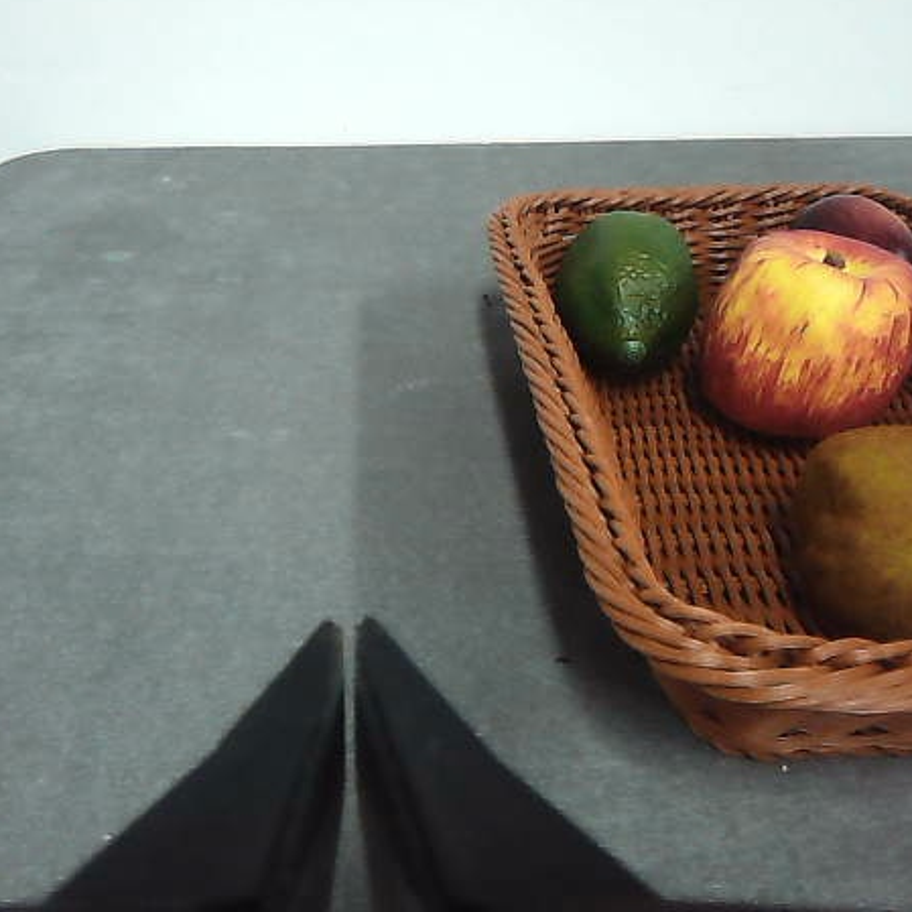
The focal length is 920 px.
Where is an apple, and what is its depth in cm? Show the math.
Pixel: (811, 338)
Endpoints: (772, 432), (850, 238)
Size in the image = sqrt((850 - 772)**2 + (432 - 238)**2) = 209 px
True size ~ 7.5 cm
Distance from the camera = focal length * true size / size in the image = 920 * 7.5 / 209 = 33.0 cm
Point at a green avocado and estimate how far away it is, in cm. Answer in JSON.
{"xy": [626, 281], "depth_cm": 35.7}
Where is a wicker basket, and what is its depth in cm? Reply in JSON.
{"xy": [675, 496], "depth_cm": 31.9}
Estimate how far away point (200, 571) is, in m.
0.306
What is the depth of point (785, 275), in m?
0.313
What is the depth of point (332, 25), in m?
0.654
